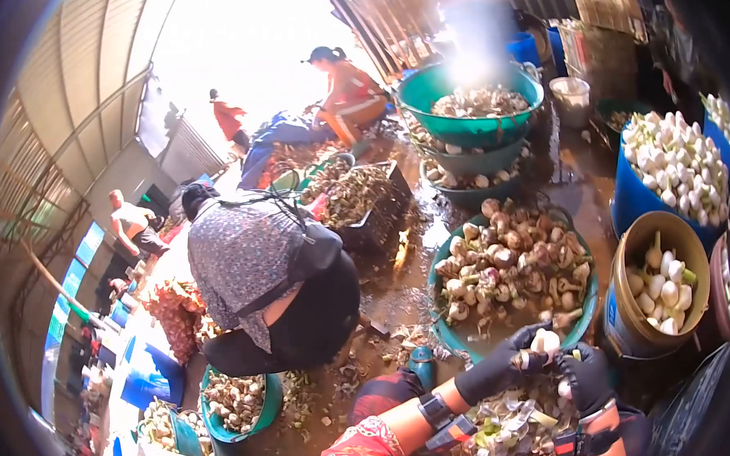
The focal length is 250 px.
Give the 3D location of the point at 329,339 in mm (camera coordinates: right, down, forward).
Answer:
(-107, 334, 703)

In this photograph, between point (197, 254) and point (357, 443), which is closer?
point (357, 443)

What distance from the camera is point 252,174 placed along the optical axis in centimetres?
228.7

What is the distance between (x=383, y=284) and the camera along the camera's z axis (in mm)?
1038

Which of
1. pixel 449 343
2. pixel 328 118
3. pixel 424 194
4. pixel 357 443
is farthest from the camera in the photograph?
pixel 328 118

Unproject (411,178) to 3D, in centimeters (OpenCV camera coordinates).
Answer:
(26.7, -28.4, 141.3)

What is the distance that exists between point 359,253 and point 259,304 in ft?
2.126

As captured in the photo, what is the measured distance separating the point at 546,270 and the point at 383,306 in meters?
0.628

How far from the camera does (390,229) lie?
1.165 metres

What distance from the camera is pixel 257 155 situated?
2288 mm

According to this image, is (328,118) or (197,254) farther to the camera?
(328,118)

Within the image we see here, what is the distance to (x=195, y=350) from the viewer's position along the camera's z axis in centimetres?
138.6

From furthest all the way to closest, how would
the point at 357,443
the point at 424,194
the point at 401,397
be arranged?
the point at 424,194 > the point at 401,397 > the point at 357,443

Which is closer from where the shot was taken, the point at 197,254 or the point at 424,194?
the point at 197,254

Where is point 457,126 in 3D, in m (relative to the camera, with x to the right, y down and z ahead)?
(0.273, -0.302, 0.668)

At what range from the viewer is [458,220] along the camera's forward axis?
106.2cm

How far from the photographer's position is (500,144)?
2.304ft

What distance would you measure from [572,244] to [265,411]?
1161mm

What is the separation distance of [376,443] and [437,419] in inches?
3.48

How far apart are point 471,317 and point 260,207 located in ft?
2.251

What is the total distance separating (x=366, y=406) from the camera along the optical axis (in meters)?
0.340

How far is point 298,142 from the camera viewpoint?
237.9 centimetres

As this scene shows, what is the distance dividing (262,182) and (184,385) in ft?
6.341
